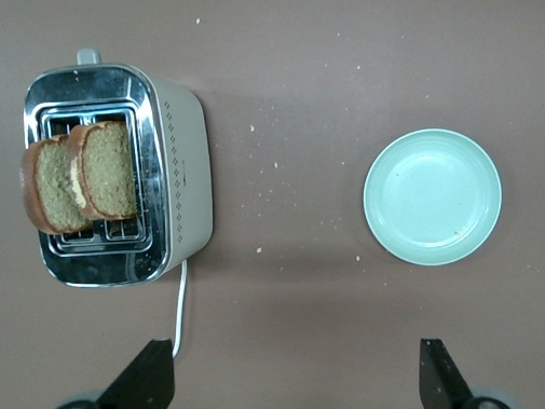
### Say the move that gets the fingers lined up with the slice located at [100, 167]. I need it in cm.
I'd say 22.5 cm left and 6.0 cm up.

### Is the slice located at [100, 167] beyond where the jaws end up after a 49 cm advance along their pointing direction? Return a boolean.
false

